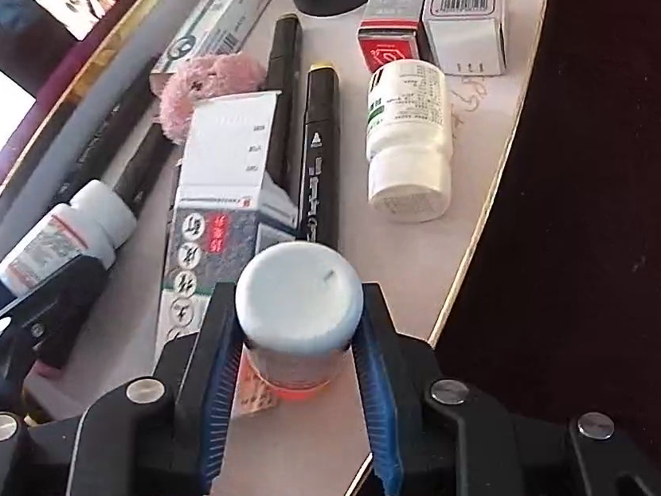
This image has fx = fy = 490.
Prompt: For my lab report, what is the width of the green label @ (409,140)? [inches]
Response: 1.2 in

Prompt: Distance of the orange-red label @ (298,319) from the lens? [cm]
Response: 9.5 cm

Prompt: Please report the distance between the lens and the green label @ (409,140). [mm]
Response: 163 mm

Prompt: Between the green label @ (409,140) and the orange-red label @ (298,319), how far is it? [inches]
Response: 3.5 in

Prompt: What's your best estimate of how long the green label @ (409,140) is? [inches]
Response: 2.4 in

